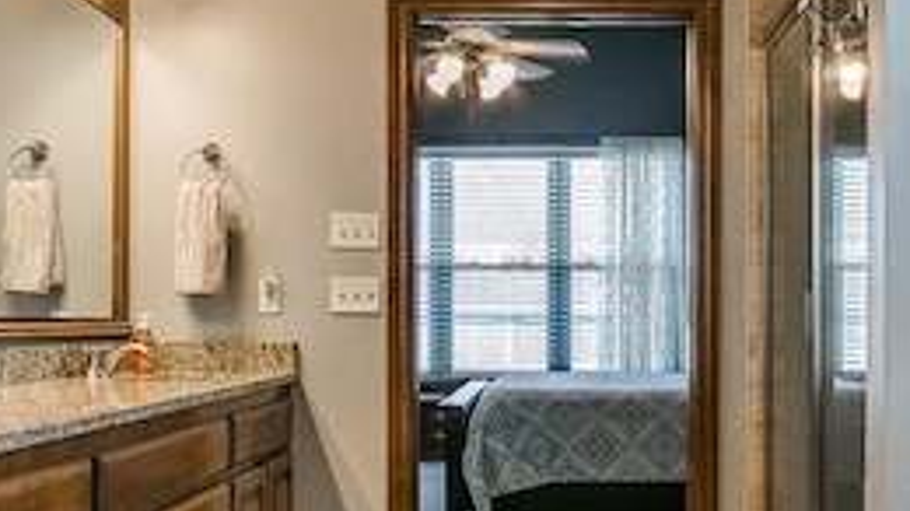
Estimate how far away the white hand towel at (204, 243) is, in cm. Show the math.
Edge pixels: (203, 177), (199, 296)
True span: about 35.0 cm
Span in pixels = sqrt((203 - 199)^2 + (296 - 177)^2) = 119 px
Focal length: about 1130 px
Depth = focal length * true span / span in pixels = 1130 * 35.0 / 119 = 332.4 cm
